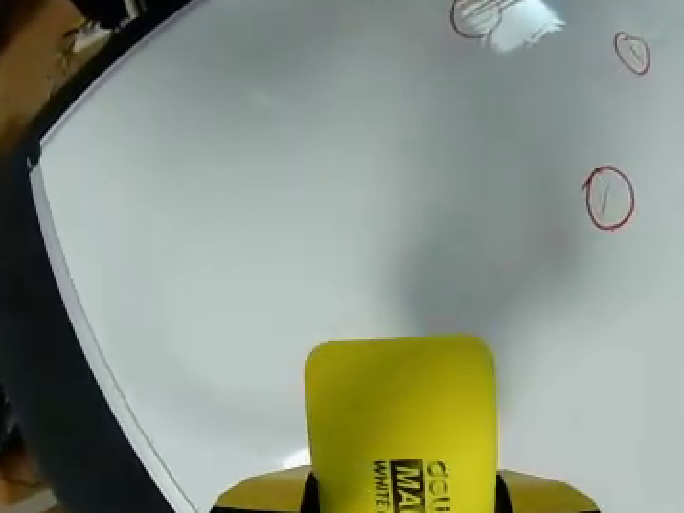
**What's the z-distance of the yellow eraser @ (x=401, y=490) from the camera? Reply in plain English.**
In camera coordinates, the yellow eraser @ (x=401, y=490) has a depth of 3.1 inches.

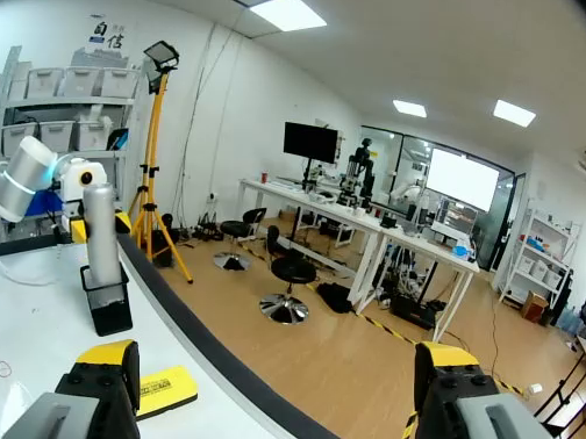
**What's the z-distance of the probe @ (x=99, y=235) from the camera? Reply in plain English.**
In camera coordinates, the probe @ (x=99, y=235) has a depth of 10.3 inches.

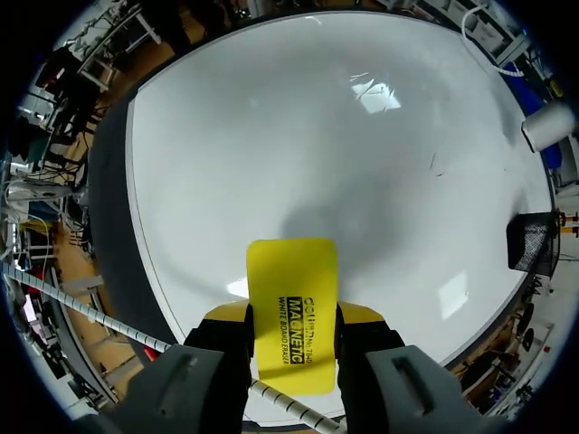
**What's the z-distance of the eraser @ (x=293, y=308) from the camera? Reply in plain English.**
In camera coordinates, the eraser @ (x=293, y=308) has a depth of 3.5 inches.

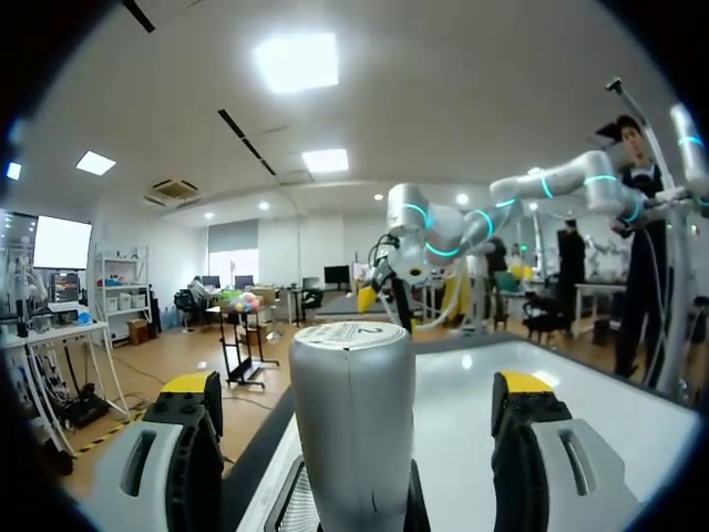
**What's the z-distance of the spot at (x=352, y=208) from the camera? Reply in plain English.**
In camera coordinates, the spot at (x=352, y=208) has a depth of 200.3 inches.

